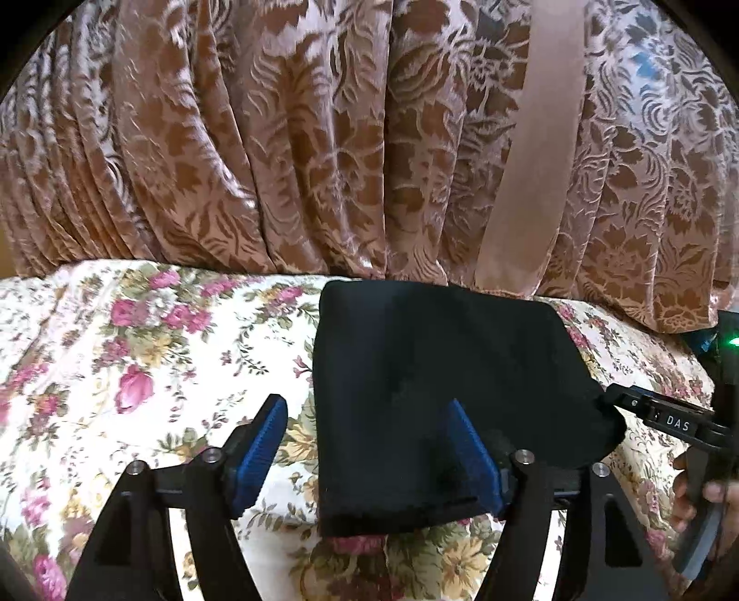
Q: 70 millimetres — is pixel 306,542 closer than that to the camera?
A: no
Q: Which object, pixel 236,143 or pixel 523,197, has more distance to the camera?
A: pixel 523,197
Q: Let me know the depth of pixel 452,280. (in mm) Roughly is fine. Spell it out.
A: four hundred eighty-one millimetres
